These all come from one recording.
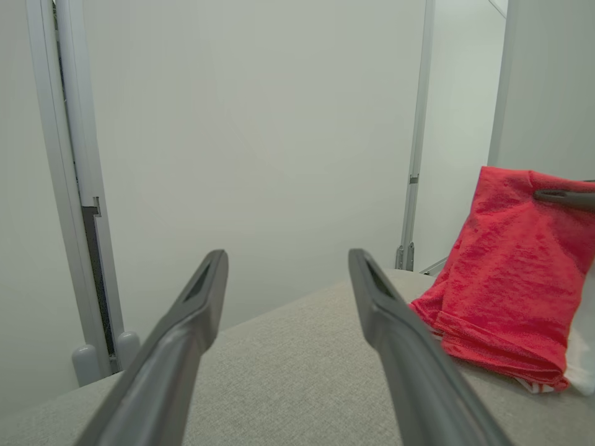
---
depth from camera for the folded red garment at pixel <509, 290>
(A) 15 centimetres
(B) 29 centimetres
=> (B)
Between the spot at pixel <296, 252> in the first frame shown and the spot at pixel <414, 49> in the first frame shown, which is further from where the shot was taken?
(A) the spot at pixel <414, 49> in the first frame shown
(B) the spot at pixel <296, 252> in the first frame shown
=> (A)
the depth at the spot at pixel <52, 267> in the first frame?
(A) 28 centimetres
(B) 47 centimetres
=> (B)
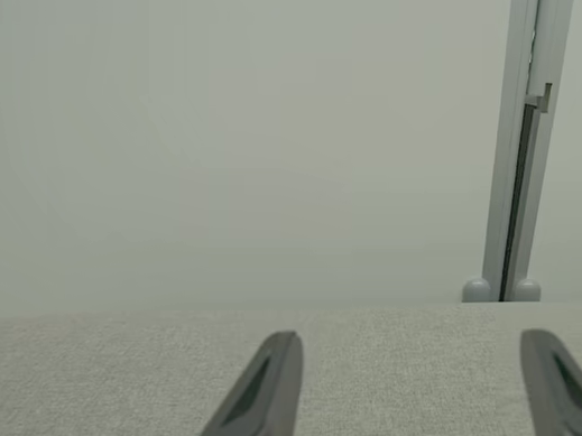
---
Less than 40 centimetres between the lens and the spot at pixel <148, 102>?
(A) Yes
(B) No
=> (B)
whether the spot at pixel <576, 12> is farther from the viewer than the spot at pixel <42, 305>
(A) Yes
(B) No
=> (B)
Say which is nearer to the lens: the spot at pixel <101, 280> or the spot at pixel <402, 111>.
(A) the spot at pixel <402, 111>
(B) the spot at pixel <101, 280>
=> (A)
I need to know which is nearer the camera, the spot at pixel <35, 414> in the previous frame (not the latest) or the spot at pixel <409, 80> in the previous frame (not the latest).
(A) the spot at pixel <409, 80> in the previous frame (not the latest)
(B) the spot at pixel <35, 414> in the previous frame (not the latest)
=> (B)
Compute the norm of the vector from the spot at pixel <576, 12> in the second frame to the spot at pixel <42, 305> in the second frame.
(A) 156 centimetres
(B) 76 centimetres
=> (B)
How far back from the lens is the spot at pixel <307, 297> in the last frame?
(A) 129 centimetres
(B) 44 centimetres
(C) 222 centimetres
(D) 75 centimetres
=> (D)
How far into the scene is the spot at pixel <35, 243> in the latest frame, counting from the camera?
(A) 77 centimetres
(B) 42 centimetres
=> (A)
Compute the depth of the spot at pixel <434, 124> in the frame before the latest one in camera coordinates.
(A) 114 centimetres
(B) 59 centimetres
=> (A)
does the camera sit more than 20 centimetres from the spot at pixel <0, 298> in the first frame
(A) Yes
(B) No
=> (A)
